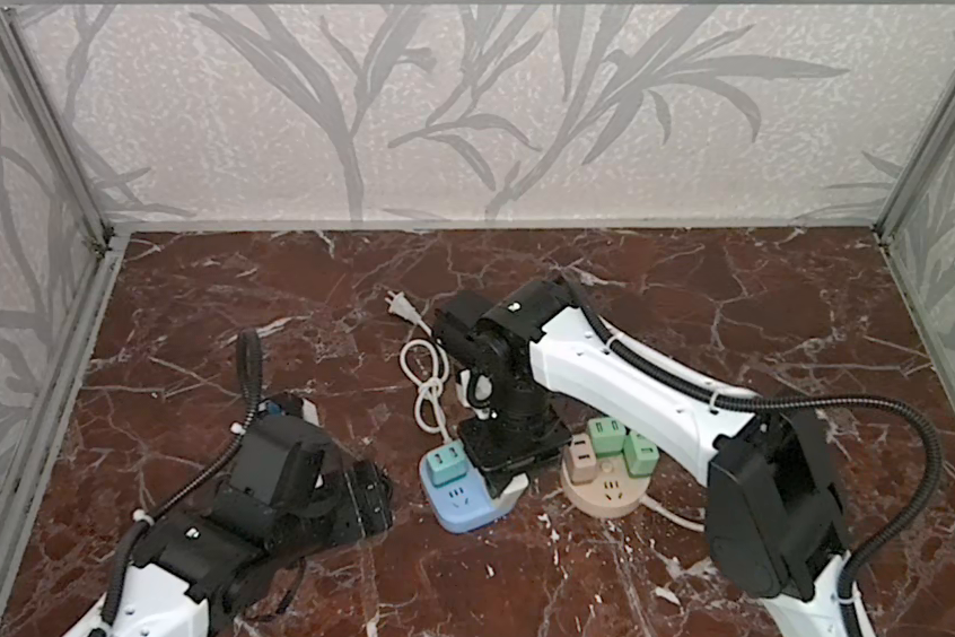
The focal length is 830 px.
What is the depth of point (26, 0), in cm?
98.0
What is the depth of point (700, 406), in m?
0.589
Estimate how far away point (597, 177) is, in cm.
122.9
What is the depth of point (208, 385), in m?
1.068
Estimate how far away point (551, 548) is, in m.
0.923
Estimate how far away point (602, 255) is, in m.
1.216
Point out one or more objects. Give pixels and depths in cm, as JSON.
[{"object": "pink round power strip", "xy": [615, 490], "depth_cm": 93.9}]
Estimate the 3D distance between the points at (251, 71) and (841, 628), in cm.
90.4
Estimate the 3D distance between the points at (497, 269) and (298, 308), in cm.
28.6
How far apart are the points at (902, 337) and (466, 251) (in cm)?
60.8
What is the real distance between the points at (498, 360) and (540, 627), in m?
0.344
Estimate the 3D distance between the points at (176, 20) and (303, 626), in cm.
72.5
